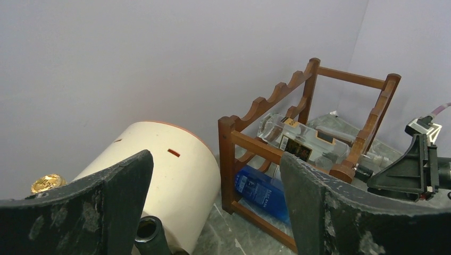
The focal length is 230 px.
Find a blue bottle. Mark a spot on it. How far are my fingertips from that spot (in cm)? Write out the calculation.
Where the fingertips would meet: at (215, 155), depth ≈ 14.9 cm
Blue bottle: at (260, 188), depth ≈ 51.2 cm
Ahead = object depth - fingertip depth = 51.2 - 14.9 = 36.3 cm
Right of the fingertips ≈ 8.6 cm
Down from the fingertips ≈ 11.6 cm
Total distance = sqrt(ahead^2 + right^2 + down^2) = sqrt(36.3^2 + 8.6^2 + 11.6^2) = 39.1 cm
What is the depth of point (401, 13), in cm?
66.3
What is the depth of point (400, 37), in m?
0.681
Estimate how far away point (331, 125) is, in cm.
87.8
